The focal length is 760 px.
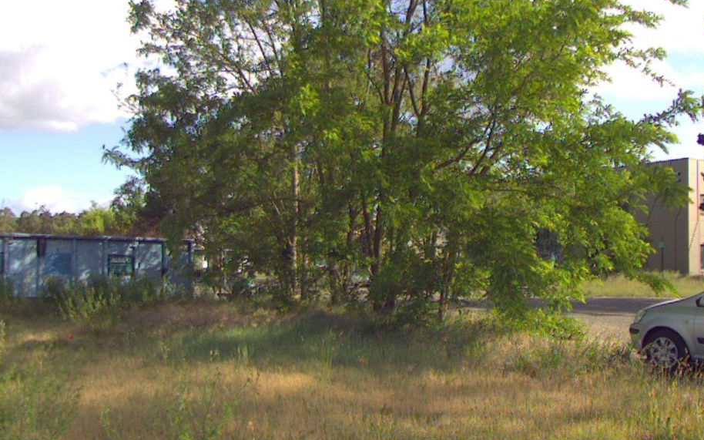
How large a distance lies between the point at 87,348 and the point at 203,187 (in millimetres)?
5479

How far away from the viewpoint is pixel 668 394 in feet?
24.1

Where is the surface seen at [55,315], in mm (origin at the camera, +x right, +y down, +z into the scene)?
(-5669, 1747, 14126)

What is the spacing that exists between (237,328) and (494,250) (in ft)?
13.5

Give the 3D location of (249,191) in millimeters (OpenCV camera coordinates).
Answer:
(-2410, -637, 17530)

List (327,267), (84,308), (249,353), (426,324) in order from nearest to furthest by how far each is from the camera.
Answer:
(249,353), (426,324), (84,308), (327,267)

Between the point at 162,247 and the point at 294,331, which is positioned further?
the point at 162,247

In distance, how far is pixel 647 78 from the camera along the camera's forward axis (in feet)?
41.5

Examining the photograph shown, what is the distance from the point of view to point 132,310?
1417 centimetres

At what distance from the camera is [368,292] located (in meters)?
12.3

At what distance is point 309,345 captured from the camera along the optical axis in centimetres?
1060

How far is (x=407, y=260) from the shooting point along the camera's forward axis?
1246 cm

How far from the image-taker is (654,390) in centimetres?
697

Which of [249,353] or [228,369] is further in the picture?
[249,353]

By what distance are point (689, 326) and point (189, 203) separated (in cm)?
896

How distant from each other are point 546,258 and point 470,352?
3276 millimetres

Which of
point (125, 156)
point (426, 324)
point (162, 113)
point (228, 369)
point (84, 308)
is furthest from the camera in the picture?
point (125, 156)

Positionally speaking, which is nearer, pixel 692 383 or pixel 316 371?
pixel 692 383

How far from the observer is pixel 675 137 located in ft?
30.6

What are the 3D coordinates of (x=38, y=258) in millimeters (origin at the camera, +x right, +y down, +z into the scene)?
(-7157, 839, 16908)

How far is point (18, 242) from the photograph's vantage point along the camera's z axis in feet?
54.7

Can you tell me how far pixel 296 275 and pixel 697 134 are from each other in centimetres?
5068

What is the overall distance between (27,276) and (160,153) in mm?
4287
